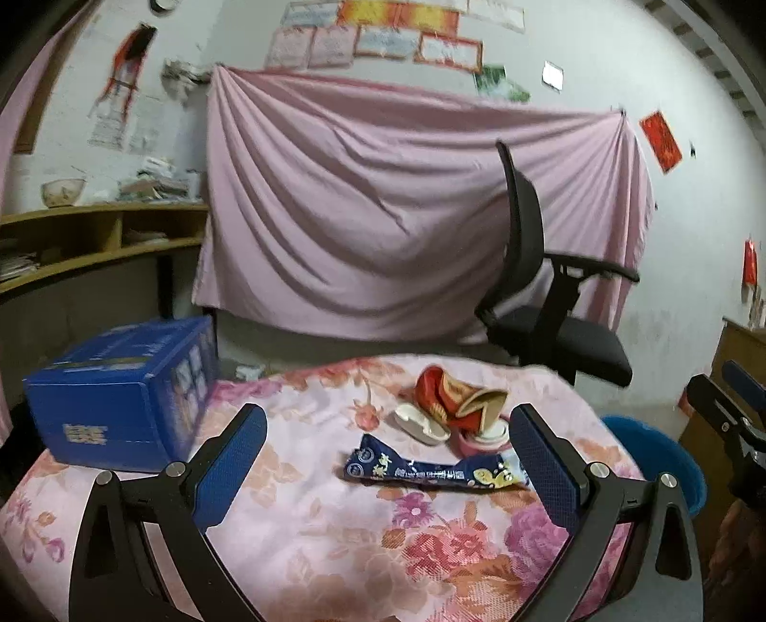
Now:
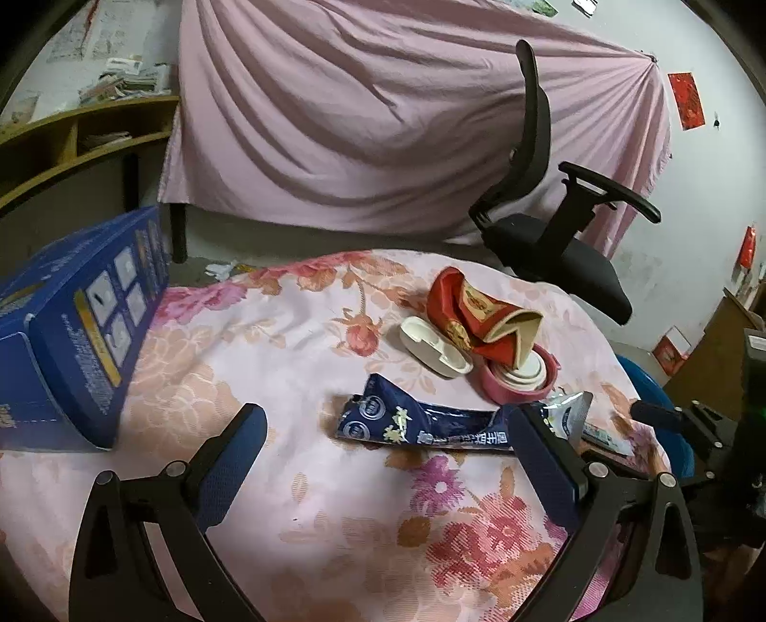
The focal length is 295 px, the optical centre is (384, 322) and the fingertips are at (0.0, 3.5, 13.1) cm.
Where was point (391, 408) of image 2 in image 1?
[378, 455]
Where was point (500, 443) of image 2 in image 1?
[460, 479]
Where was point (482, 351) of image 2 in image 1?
[457, 424]
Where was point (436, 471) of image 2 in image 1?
[413, 501]
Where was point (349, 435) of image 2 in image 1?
[351, 473]
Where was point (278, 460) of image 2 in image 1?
[301, 490]
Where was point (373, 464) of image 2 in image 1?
[368, 495]
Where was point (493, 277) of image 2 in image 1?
[478, 368]
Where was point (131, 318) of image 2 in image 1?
[199, 395]
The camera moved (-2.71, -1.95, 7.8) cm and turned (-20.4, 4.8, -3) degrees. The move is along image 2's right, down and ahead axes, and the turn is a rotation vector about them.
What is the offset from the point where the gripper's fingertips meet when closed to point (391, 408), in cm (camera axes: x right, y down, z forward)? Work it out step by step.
Same point in image 1: (378, 455)
Lens distortion: too large to triangulate
Depth ≈ 13.0 cm
Right of the camera = (x - centre x) · depth / focal length = (391 - 384) · 13.0 / 295 = 0.3 cm
Down from the camera = (y - centre y) · depth / focal length = (408 - 322) · 13.0 / 295 = 3.8 cm
Offset = (right, down, depth) - fingertips = (0.3, 3.8, 13.0) - (0.0, 3.5, 13.1) = (0.3, 0.3, -0.1) cm
Between the fingers? yes
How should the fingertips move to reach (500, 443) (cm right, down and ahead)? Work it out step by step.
Same point in image 1: (460, 479)
Lens distortion: too large to triangulate
Depth ≈ 13.2 cm
Right of the camera ≈ 5.9 cm
Down from the camera ≈ 6.1 cm
Offset = (right, down, depth) - fingertips = (5.9, 6.1, 13.2) - (0.0, 3.5, 13.1) = (5.9, 2.6, 0.1) cm
Between the fingers? no
